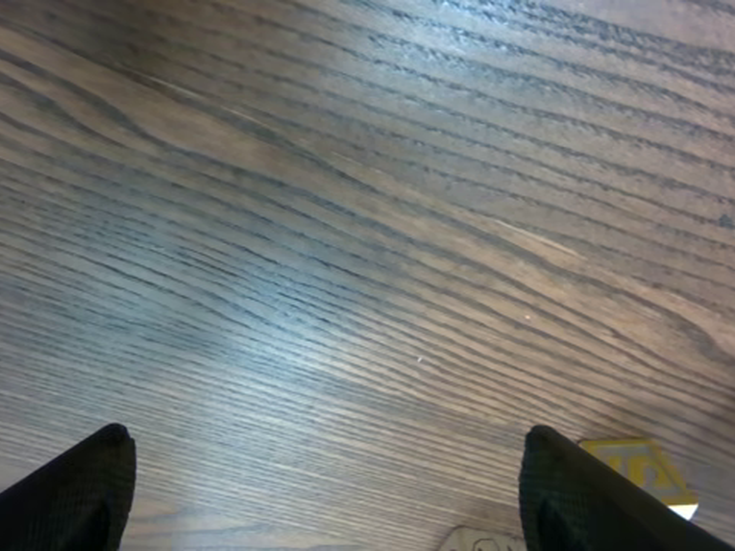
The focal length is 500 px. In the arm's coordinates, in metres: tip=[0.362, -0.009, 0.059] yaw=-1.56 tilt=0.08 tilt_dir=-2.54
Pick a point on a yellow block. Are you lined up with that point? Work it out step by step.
Yellow block: pixel (636, 458)
Where the gripper would land: (308, 278)
Error right in the image ≈ 0.125 m
Error up in the image ≈ -0.077 m
Image right, in the arm's axes = (cos(yaw), sin(yaw)) = (cos(-1.56), sin(-1.56)) = (0.011, -1.000)
Image up, in the arm's axes = (-sin(yaw), cos(yaw)) = (1.000, 0.011)
Move = error right × image right + error up × image up = 0.125 × (0.011, -1.000) + (-0.077) × (1.000, 0.011) = (-0.076, -0.126) m
Target = tip + move = (0.362, -0.009) + (-0.076, -0.126) = (0.286, -0.135) m
Length of the move = √((-0.076)² + (-0.126)²) = 0.147 m
Lined up (within 0.02 m)? 0.147 ≥ 0.02, so no
